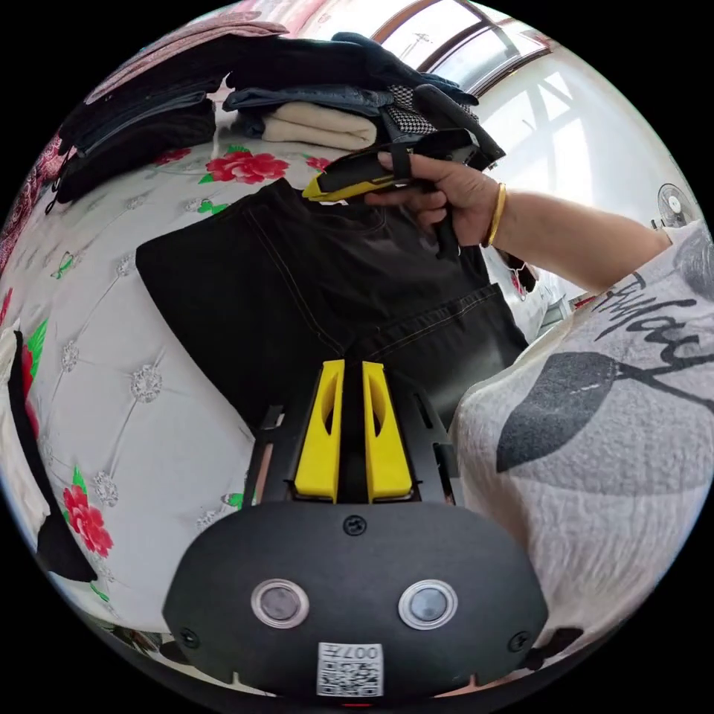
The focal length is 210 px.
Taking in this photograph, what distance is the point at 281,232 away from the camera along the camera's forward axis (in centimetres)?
21.4

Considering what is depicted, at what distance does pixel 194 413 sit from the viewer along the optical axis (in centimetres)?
14.2

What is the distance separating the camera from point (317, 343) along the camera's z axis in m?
0.202

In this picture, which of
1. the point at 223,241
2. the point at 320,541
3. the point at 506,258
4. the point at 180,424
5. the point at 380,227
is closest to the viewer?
the point at 320,541

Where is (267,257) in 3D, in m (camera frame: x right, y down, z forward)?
(-0.100, -0.115, 0.199)

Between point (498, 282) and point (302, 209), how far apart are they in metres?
0.546

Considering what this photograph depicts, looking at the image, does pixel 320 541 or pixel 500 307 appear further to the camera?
pixel 500 307

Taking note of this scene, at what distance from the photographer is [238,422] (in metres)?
0.159

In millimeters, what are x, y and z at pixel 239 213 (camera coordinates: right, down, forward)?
(-148, -186, 193)

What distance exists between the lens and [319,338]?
0.203 meters

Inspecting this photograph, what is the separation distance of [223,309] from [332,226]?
18.6cm

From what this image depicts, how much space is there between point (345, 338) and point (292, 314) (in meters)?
0.058

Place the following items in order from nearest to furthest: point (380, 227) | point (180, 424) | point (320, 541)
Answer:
point (320, 541) → point (180, 424) → point (380, 227)

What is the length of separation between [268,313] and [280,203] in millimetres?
161

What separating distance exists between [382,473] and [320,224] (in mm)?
295

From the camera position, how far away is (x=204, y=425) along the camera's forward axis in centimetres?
14.4

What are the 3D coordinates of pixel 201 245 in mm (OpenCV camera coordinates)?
(-174, -131, 170)

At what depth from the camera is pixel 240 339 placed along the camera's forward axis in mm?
175

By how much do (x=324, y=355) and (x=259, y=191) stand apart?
0.782ft

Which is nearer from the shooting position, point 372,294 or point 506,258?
point 372,294

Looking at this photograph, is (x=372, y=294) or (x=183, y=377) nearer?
(x=183, y=377)

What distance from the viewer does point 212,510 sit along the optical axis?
0.123m

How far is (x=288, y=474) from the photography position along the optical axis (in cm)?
6.2
